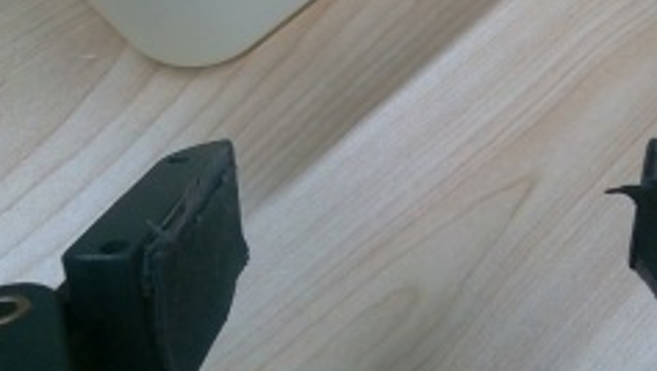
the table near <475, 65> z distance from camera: 189 mm.
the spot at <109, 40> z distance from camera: 199 mm.
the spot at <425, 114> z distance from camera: 184 mm.
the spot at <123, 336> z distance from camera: 76 mm.
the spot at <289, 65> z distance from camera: 192 mm.
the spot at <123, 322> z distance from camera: 75 mm.
